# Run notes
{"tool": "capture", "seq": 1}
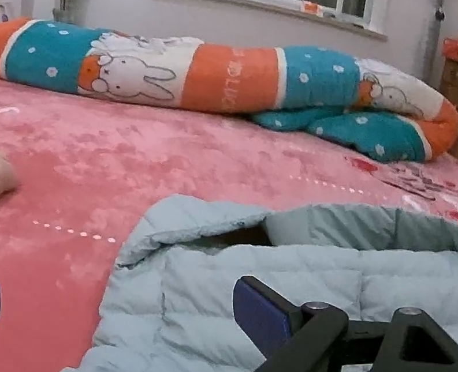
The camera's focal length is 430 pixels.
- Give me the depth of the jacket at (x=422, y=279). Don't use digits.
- twenty-nine centimetres
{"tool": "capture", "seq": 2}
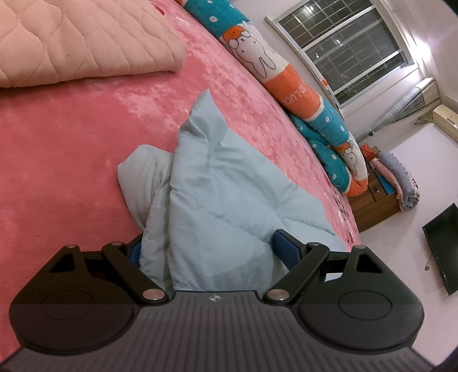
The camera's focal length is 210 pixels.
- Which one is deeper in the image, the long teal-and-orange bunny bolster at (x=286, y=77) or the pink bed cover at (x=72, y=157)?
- the long teal-and-orange bunny bolster
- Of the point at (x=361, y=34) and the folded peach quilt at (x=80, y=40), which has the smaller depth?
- the folded peach quilt at (x=80, y=40)
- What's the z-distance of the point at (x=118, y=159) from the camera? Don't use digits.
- fifteen centimetres
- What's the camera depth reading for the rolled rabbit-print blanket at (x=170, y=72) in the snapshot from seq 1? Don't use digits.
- ninety-seven centimetres
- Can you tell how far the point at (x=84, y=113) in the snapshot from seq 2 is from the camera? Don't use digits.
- fourteen centimetres
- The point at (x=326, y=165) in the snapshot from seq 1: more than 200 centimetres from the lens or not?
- no
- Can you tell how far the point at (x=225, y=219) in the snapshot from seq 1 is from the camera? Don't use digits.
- forty centimetres
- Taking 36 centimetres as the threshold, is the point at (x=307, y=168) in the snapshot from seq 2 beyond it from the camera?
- yes
